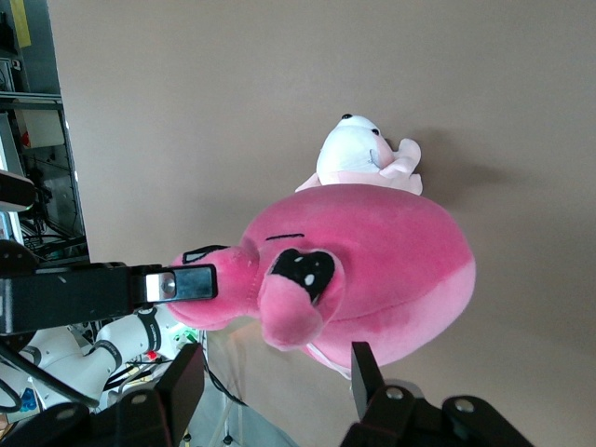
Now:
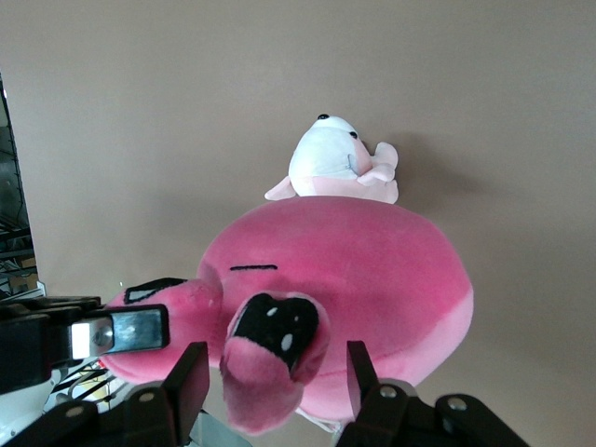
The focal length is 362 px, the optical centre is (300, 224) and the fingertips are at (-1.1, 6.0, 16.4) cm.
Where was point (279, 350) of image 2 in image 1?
[303, 283]
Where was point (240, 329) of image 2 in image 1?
[274, 270]
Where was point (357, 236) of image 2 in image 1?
[370, 211]
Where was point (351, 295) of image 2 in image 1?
[363, 256]
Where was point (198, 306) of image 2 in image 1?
[240, 266]
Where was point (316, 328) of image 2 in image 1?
[332, 274]
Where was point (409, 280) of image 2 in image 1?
[414, 247]
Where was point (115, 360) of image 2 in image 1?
[176, 307]
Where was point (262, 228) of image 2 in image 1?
[292, 207]
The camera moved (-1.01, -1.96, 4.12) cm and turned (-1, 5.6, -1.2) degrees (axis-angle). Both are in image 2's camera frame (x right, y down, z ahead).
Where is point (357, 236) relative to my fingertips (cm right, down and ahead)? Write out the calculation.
Match in image 1: (370, 211)
Lens distortion: small
Without the rotation = (370, 211) rotated by (1, -5.6, 1.2) degrees = (334, 206)
Shift in y = 206 − 236 = -30 px
Pixels from centre = 206 − 224 = -18 px
Depth = (focal length × move down − pixels from centre × move ahead) / shift = (362 × (-1.96) − (-18) × 4.12) / (-30) = (-709.52 − (-74.16)) / (-30) = -635.36 / (-30) = 21.2 cm
Right of the camera = (x − centre x) × depth / focal length = (357 − 300) × 21.2 / 362 = 3.3 cm
Down from the camera = (y − centre y) × depth / focal length = (236 − 224) × 21.2 / 362 = 0.7 cm
From the fingertips = (right, down, depth) − fingertips = (3.3, 0.7, 21.2) − (-1.1, 6.0, 16.4) = (4.4, -5.3, 4.8) cm
Between the fingers? no
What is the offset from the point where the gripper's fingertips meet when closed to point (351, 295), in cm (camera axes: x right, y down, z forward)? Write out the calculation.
Match in image 1: (363, 256)
Lens distortion: small
Without the rotation = (363, 256) rotated by (1, -5.6, 1.2) degrees = (326, 250)
Shift in y = 250 − 295 = -45 px
Pixels from centre = 250 − 224 = 26 px
Depth = (focal length × move down − pixels from centre × move ahead) / shift = (362 × (-1.96) − 26 × 4.12) / (-45) = (-709.52 − 107.12) / (-45) = -816.64 / (-45) = 18.1 cm
Right of the camera = (x − centre x) × depth / focal length = (351 − 300) × 18.1 / 362 = 2.6 cm
Down from the camera = (y − centre y) × depth / focal length = (295 − 224) × 18.1 / 362 = 3.6 cm
From the fingertips = (right, down, depth) − fingertips = (2.6, 3.6, 18.1) − (-1.1, 6.0, 16.4) = (3.7, -2.4, 1.7) cm
Between the fingers? no
